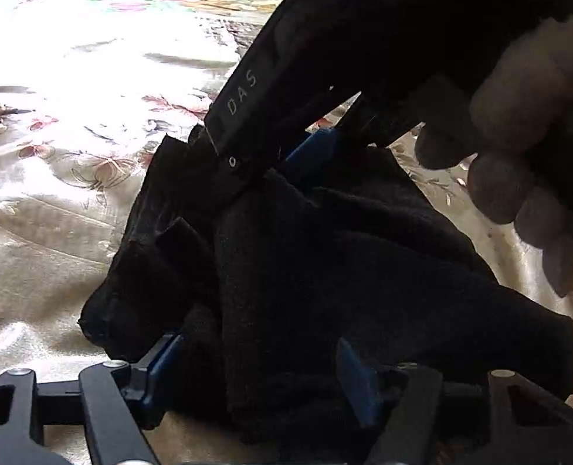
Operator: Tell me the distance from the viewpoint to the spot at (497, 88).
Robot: Around 10.1 centimetres.
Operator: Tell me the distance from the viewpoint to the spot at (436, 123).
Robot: Around 13.2 centimetres.
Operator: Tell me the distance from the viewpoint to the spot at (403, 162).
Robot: Around 43.8 centimetres.
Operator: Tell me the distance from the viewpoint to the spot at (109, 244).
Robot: Around 25.1 centimetres.
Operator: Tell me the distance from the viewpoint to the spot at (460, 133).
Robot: Around 12.6 centimetres.
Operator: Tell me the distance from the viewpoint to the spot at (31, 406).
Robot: Around 7.2 centimetres.
